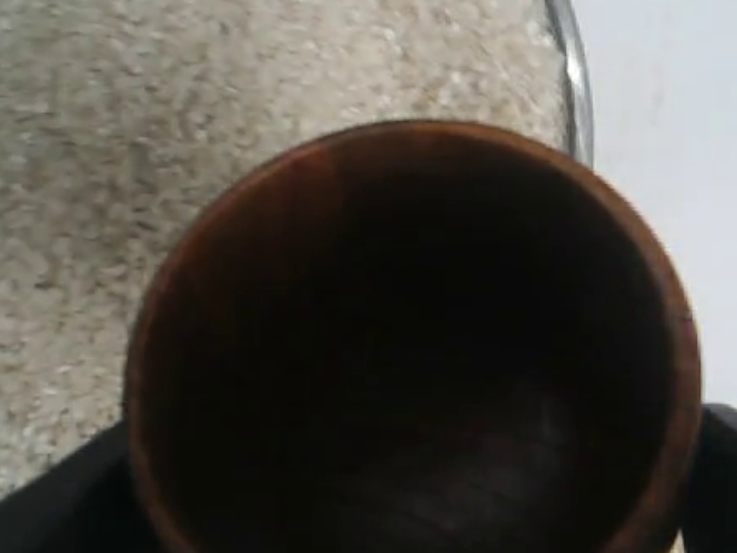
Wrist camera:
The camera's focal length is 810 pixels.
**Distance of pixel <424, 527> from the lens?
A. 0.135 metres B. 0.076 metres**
A

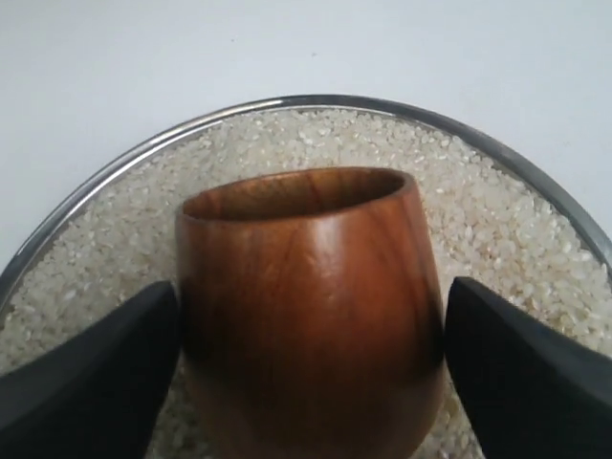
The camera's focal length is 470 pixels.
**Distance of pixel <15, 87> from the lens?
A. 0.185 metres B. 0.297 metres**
B

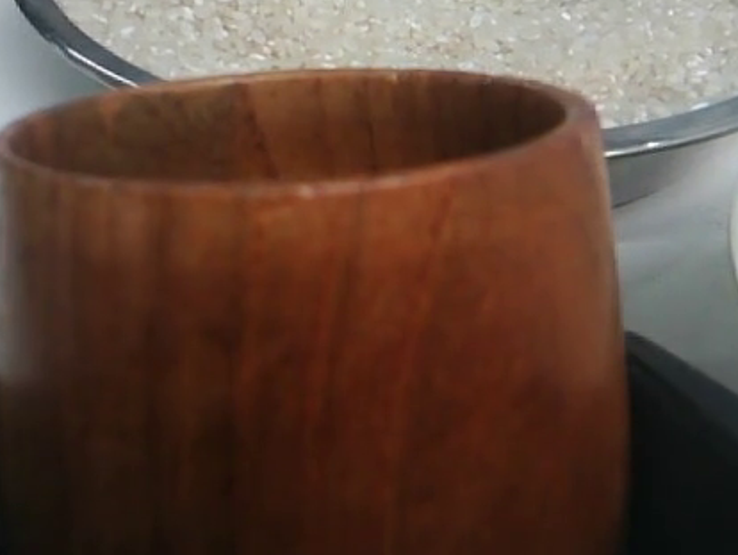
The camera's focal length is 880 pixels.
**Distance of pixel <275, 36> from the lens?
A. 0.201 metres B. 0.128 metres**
A

